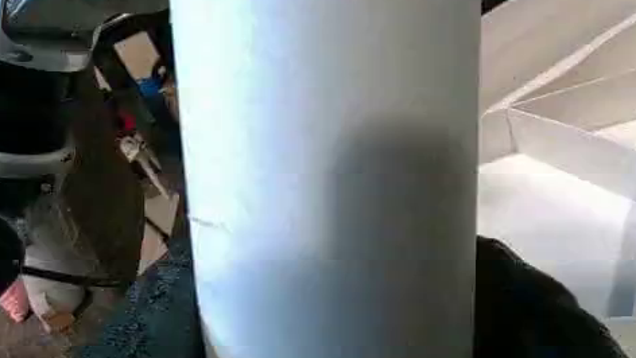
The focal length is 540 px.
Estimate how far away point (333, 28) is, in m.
0.060
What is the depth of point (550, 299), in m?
0.077
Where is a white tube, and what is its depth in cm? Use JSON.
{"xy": [326, 11], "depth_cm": 6.0}
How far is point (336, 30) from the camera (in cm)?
6.1
